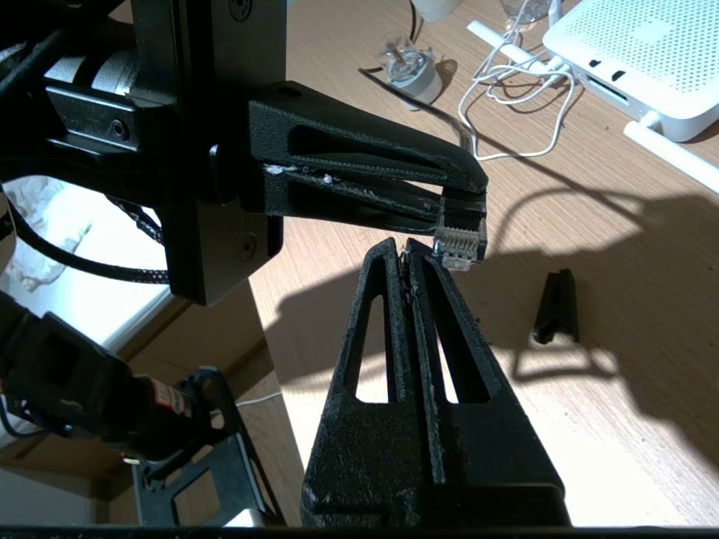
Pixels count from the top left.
Q: Width across the black clip at x=556, y=305, please. Use centimeters.
A: 2.7
Q: Looking at this photo, what's the depth of the router at x=681, y=68 (centimeters)?
A: 35.3
Q: If you measured the black clip at x=556, y=305 with a tape, what would you get along its longest side (centimeters)?
A: 4.9
